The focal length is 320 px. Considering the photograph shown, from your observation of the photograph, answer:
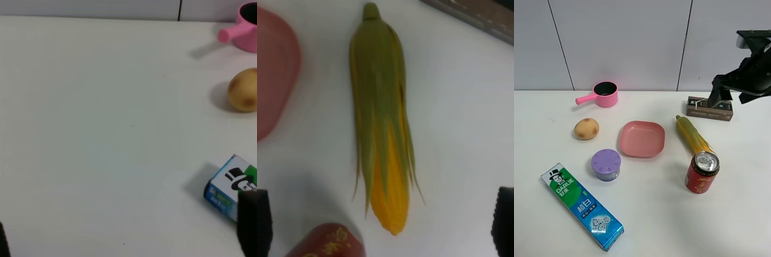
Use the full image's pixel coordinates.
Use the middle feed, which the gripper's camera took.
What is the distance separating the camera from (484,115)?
294 mm

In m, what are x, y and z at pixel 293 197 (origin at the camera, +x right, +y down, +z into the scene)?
(-0.089, 0.067, 0.312)

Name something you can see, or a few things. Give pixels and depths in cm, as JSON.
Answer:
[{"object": "red can", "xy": [328, 243], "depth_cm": 26.8}, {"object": "corn", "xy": [380, 140], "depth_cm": 26.9}]

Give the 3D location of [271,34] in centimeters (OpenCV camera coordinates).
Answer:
(-10.9, -9.0, 30.9)

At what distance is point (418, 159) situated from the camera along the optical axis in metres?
0.297

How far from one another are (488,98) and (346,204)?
16.4 cm

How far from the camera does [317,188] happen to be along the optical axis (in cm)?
31.0

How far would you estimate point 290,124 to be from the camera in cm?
31.4

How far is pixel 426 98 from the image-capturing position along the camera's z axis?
11.76 inches

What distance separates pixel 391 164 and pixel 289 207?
0.115 m

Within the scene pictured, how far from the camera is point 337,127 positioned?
30.8 cm

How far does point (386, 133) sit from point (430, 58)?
85 mm

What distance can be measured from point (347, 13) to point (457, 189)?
0.193 m

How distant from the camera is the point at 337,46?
1.013 feet

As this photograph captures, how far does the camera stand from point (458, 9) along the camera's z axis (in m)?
0.285
